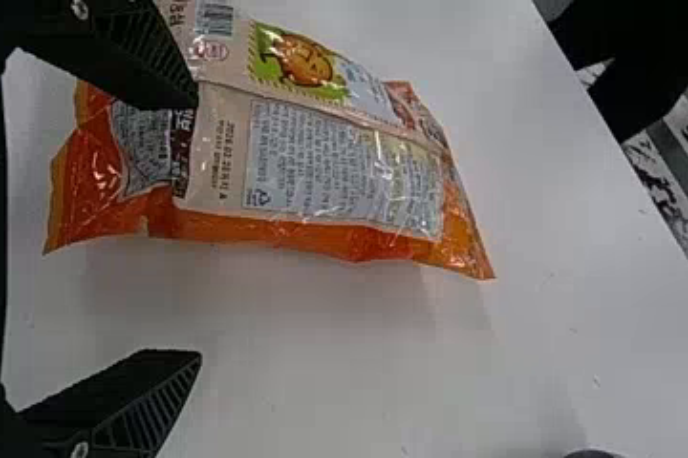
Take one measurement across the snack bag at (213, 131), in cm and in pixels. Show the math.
Real size ≈ 20.3 cm
Opposite edges: (79, 123), (447, 146)
Apparent size = √((447 − 79)² + (146 − 123)²) = 369 px
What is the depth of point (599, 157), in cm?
44.8
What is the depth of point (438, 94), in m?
0.384
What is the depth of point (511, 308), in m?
0.290
